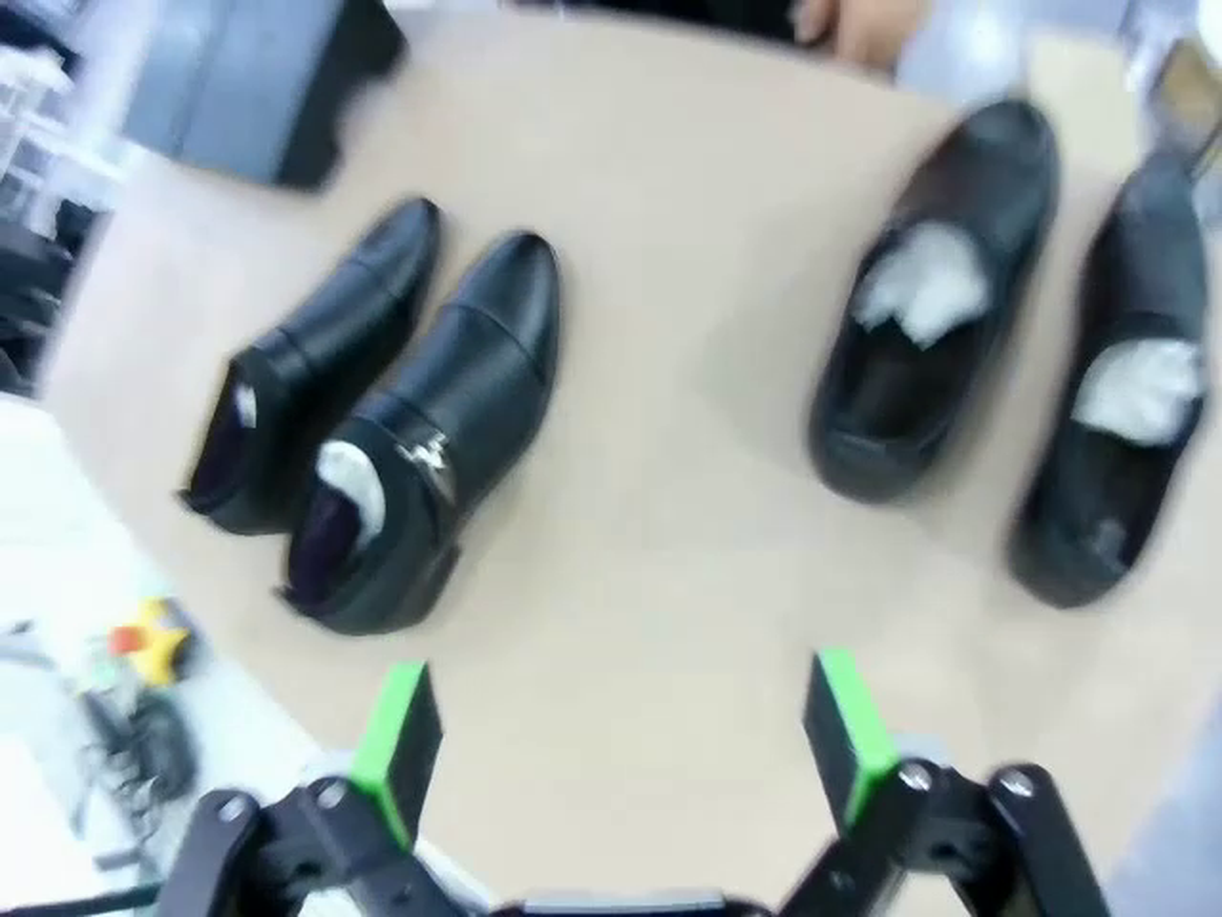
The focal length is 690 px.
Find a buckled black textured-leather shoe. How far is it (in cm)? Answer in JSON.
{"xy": [422, 449], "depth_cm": 37.1}
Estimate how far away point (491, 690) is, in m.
0.419
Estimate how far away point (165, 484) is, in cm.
57.1
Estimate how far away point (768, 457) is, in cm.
37.8
